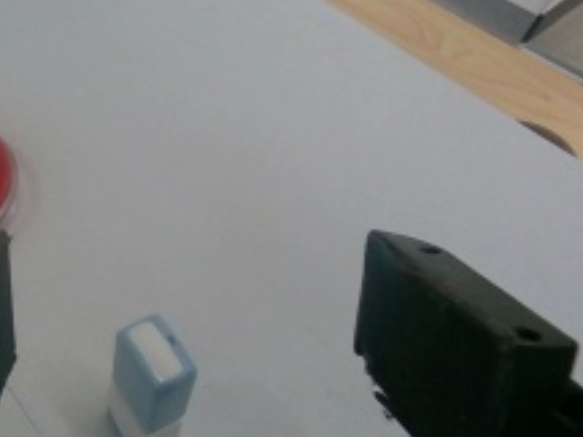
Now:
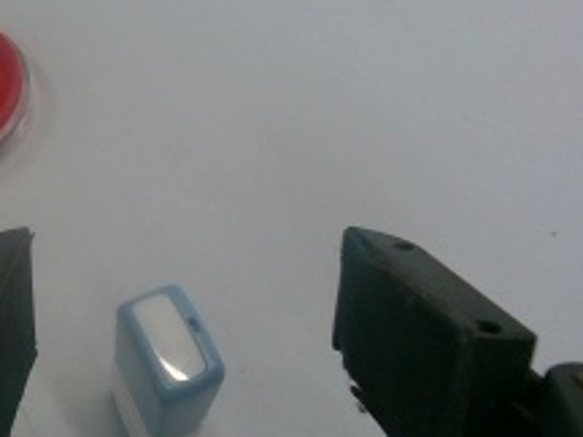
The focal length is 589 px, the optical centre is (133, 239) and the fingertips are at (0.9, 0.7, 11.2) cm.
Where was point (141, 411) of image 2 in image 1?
[136, 412]
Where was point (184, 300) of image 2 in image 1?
[164, 324]
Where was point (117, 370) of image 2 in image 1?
[114, 386]
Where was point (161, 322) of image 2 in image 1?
[150, 341]
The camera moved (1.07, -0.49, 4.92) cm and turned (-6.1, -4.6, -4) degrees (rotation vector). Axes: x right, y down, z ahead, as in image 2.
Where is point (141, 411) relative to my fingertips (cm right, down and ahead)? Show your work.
Same point in image 1: (136, 412)
Lens distortion: small
Without the rotation = (136, 412) rotated by (6.1, 4.6, 4) degrees = (173, 348)
Disparity in y = 348 - 411 = -63 px
Pixels from centre = 348 - 239 = 109 px
Depth = (focal length * move down - pixels from centre * move ahead) / disparity = (589 * (-0.49) - 109 * 4.92) / (-63) = (-288.61 - 536.28) / (-63) = -824.89 / (-63) = 13.1 cm
Right of the camera = (x - centre x) * depth / focal length = (141 - 133) * 13.1 / 589 = 0.2 cm
Down from the camera = (y - centre y) * depth / focal length = (411 - 239) * 13.1 / 589 = 3.8 cm
From the fingertips = (right, down, depth) - fingertips = (0.2, 3.8, 13.1) - (0.9, 0.7, 11.2) = (-0.7, 3.1, 1.9) cm
If I closed now, would that point be between the fingertips? no
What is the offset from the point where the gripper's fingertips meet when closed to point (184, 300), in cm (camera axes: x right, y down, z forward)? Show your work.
Same point in image 1: (164, 324)
Lens distortion: small
Without the rotation = (164, 324) rotated by (6.1, 4.6, 4) degrees = (207, 265)
Disparity in y = 265 - 300 = -35 px
Pixels from centre = 265 - 239 = 26 px
Depth = (focal length * move down - pixels from centre * move ahead) / disparity = (589 * (-0.49) - 26 * 4.92) / (-35) = (-288.61 - 127.92) / (-35) = -416.53 / (-35) = 11.9 cm
Right of the camera = (x - centre x) * depth / focal length = (184 - 133) * 11.9 / 589 = 1.0 cm
Down from the camera = (y - centre y) * depth / focal length = (300 - 239) * 11.9 / 589 = 1.2 cm
From the fingertips = (right, down, depth) - fingertips = (1.0, 1.2, 11.9) - (0.9, 0.7, 11.2) = (0.1, 0.5, 0.7) cm
If I closed now, would that point be between the fingertips? yes
